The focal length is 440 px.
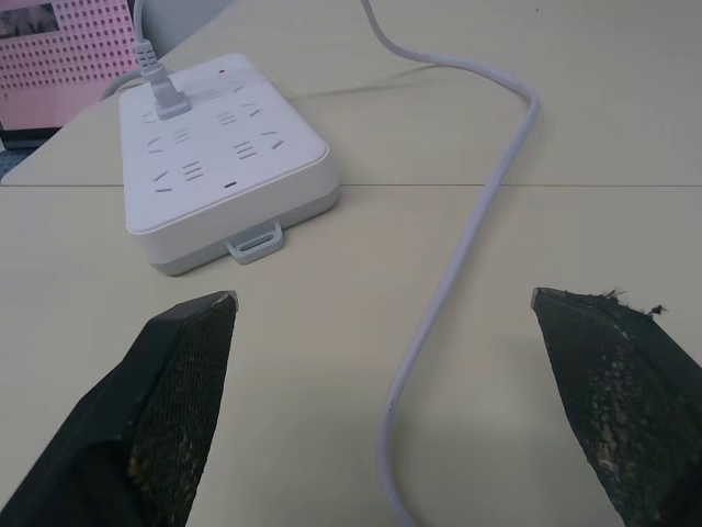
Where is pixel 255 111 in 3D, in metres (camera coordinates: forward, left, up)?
(0.238, 0.053, 0.085)

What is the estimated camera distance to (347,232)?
0.195 meters

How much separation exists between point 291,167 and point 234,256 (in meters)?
0.046

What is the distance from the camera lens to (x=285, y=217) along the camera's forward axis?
0.642ft

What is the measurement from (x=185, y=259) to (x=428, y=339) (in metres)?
0.112

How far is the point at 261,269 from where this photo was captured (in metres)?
0.188

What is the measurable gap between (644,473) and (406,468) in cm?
6.0

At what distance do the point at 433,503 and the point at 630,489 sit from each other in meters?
0.049

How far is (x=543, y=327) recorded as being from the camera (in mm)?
94

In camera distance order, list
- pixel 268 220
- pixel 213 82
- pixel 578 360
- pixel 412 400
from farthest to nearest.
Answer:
pixel 213 82, pixel 268 220, pixel 412 400, pixel 578 360

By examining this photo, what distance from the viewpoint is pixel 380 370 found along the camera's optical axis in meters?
0.133

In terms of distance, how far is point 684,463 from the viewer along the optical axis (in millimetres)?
58

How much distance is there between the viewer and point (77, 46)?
867 millimetres

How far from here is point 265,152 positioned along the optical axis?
0.207m

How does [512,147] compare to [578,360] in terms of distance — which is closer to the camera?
[578,360]

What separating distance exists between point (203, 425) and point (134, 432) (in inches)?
0.87

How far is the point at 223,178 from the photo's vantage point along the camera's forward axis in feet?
0.636

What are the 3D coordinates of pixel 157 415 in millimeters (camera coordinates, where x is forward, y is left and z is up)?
(62, 28, -22)

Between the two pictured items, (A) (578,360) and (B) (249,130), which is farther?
(B) (249,130)

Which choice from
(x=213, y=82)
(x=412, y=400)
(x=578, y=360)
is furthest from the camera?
(x=213, y=82)

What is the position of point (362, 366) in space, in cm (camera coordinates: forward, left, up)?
(13.5, -0.4, -3.1)

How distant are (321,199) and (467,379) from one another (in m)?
0.107

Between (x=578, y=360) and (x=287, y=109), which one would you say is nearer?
(x=578, y=360)
